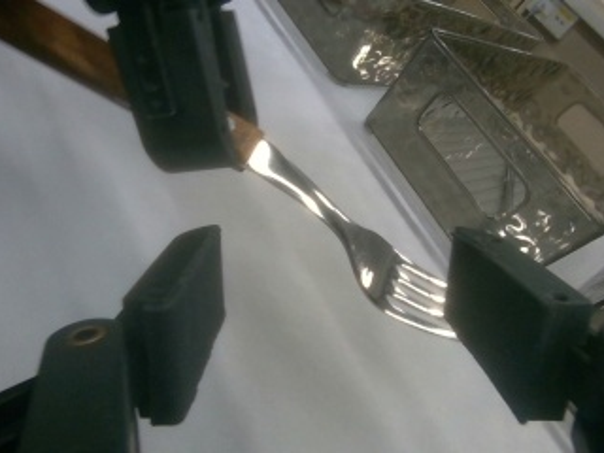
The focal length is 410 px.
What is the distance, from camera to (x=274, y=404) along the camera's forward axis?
0.15 meters

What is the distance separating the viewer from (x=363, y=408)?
16.9cm

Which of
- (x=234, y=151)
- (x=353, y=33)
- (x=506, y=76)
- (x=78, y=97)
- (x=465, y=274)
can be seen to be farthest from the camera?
(x=506, y=76)

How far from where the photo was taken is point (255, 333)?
165 mm

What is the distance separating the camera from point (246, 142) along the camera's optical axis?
11.9 centimetres

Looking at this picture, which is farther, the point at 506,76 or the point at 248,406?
the point at 506,76

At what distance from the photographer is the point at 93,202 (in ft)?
0.53

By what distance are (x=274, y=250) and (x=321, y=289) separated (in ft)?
0.10

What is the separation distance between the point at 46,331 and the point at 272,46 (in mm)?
249

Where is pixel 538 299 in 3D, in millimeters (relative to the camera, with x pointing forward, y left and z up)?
(68, -40, -12)

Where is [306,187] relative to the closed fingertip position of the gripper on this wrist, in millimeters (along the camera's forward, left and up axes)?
(17, 6, 19)

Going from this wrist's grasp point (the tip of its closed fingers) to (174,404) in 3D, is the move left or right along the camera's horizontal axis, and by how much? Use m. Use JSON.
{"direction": "left", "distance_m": 0.029}

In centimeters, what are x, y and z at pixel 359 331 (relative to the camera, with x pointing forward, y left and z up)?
(19.1, -2.7, -4.9)

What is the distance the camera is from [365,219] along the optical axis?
0.24 meters

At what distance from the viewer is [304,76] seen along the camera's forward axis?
0.30m

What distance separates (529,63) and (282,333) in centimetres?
35.6

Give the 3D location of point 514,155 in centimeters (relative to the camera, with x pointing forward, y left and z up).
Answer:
(22.4, -11.6, 3.9)

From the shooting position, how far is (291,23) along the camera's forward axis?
339 millimetres

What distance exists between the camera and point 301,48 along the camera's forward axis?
1.062 ft

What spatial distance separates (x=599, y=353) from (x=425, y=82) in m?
0.22

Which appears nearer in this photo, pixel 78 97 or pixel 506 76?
pixel 78 97

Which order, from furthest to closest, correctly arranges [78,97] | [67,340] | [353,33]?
[353,33] > [78,97] > [67,340]

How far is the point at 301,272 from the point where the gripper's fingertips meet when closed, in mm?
83

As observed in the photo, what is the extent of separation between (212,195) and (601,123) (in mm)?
404

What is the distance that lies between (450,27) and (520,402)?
1.048ft

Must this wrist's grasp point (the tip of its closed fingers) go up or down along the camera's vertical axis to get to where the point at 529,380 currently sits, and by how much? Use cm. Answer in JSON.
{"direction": "down", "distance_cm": 2.0}
